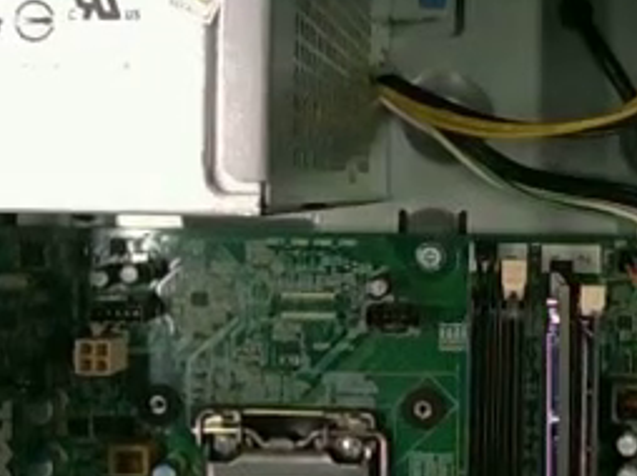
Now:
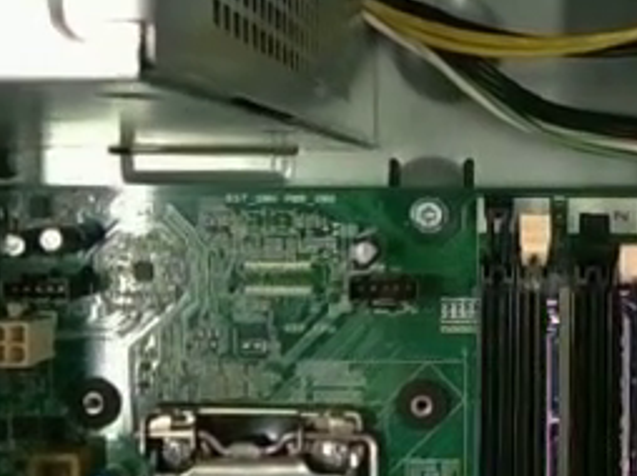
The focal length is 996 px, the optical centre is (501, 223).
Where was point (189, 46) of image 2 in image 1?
[282, 185]
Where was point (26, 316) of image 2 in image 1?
[106, 335]
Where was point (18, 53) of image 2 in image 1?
[188, 201]
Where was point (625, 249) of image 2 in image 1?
[585, 288]
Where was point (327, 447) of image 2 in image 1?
[346, 442]
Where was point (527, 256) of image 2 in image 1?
[508, 293]
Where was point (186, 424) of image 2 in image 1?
[234, 422]
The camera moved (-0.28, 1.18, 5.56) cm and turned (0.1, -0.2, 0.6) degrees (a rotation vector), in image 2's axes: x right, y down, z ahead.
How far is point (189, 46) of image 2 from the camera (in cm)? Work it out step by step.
Same point in image 1: (282, 185)
Lens distortion: small
Without the rotation = (282, 185) rotated by (-0.1, 0.2, -0.6) degrees = (285, 189)
Disparity in y = 189 - 46 = 143 px
Pixels from centre = 189 - 223 = -34 px
Depth = (focal length · move down - pixels from centre · move ahead) / disparity = (996 · 1.18 - (-34) · 5.56) / 143 = (1175.28 - (-189.04)) / 143 = 1364.32 / 143 = 9.5 cm
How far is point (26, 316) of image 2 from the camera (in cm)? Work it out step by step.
Same point in image 1: (106, 335)
Lens distortion: small
Without the rotation = (106, 335) rotated by (-0.1, 0.2, -0.6) degrees = (111, 341)
Disparity in x = 111 - 26 = 85 px
Pixels from centre = 111 - 501 = -390 px
Depth = (focal length · move right - pixels from centre · move ahead) / disparity = (996 · (-0.28) - (-390) · 5.56) / 85 = (-278.88 - (-2168.4)) / 85 = 1889.52 / 85 = 22.2 cm
